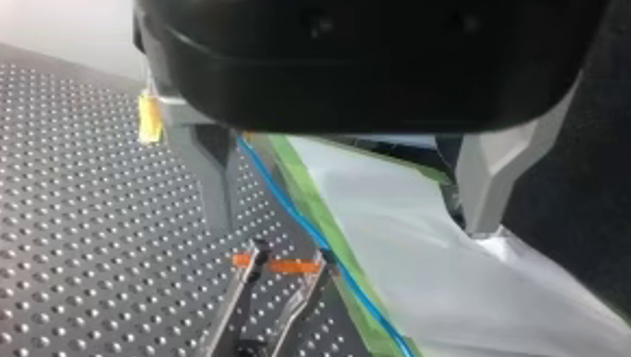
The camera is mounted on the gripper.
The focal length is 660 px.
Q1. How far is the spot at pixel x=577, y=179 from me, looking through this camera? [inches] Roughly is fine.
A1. Roughly 33 in.

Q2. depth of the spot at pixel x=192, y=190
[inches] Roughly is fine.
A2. Around 24 in.

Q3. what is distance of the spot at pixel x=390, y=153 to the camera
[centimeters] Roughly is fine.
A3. Looks like 103 cm.

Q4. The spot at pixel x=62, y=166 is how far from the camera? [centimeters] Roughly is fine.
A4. It's 55 cm away.

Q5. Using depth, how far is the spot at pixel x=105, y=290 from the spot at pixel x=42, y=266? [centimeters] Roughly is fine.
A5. Looks like 4 cm.

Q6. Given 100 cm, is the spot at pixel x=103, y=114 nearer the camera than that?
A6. yes

